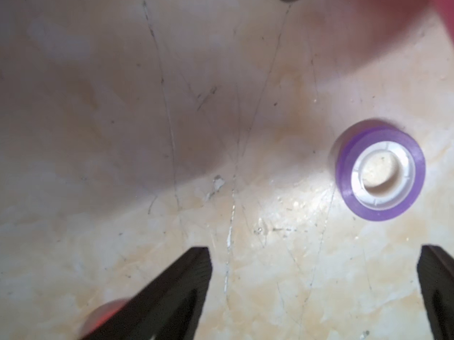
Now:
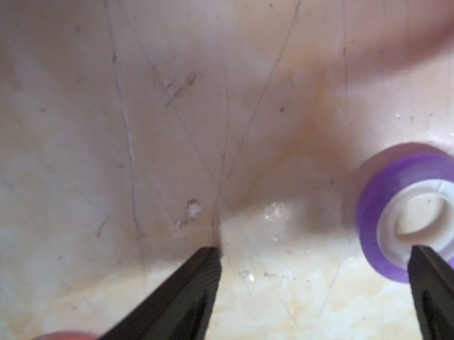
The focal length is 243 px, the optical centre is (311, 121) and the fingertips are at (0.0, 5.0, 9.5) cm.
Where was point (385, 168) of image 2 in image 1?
[351, 139]
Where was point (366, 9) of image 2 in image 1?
[322, 35]
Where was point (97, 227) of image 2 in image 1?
[148, 206]
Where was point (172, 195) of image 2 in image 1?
[203, 174]
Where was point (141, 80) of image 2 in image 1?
[180, 94]
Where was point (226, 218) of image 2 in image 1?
[242, 187]
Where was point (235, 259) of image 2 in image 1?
[250, 219]
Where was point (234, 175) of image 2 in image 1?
[246, 154]
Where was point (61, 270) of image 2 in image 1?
[120, 245]
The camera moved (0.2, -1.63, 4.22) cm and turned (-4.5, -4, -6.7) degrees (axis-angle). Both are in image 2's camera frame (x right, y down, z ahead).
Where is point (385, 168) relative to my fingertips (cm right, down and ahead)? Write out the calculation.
In image 1: (351, 139)
Lens distortion: small
Corrected for the turn = (351, 139) rotated by (4.5, 4, 6.7) degrees = (367, 126)
Shift in y = 126 - 168 = -42 px
Pixels from centre = 126 - 121 = 5 px
Depth = (focal length * move down - pixels from centre * move ahead) / shift = (243 * (-1.63) - 5 * 4.22) / (-42) = (-396.09 - 21.1) / (-42) = -417.19 / (-42) = 9.9 cm
Right of the camera = (x - centre x) * depth / focal length = (385 - 311) * 9.9 / 243 = 3.0 cm
Down from the camera = (y - centre y) * depth / focal length = (168 - 121) * 9.9 / 243 = 1.9 cm
Offset = (right, down, depth) - fingertips = (3.0, 1.9, 9.9) - (0.0, 5.0, 9.5) = (3.0, -3.1, 0.4) cm
Is that point where the fingertips would close? no
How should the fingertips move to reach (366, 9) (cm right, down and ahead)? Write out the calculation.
In image 1: (322, 35)
Lens distortion: small
Corrected for the turn = (322, 35) rotated by (4.5, 4, 6.7) degrees = (351, 15)
Shift in x = 351 - 366 = -15 px
Pixels from centre = 351 - 311 = 40 px
Depth = (focal length * move right - pixels from centre * move ahead) / shift = (243 * 0.2 - 40 * 4.22) / (-15) = (48.6 - 168.8) / (-15) = -120.2 / (-15) = 8.0 cm
Right of the camera: about 1.8 cm
Down from the camera: about -3.5 cm
Offset = (right, down, depth) - fingertips = (1.8, -3.5, 8.0) - (0.0, 5.0, 9.5) = (1.8, -8.5, -1.5) cm
Is that point where the fingertips would close? no
